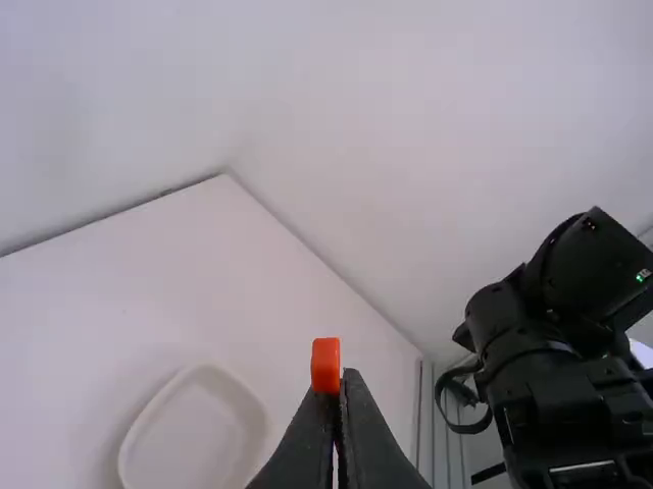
3D dist the shallow white dish at (196, 438) to the small orange block at (324, 361): 47.7 centimeters
farther of the shallow white dish and the small orange block: the shallow white dish
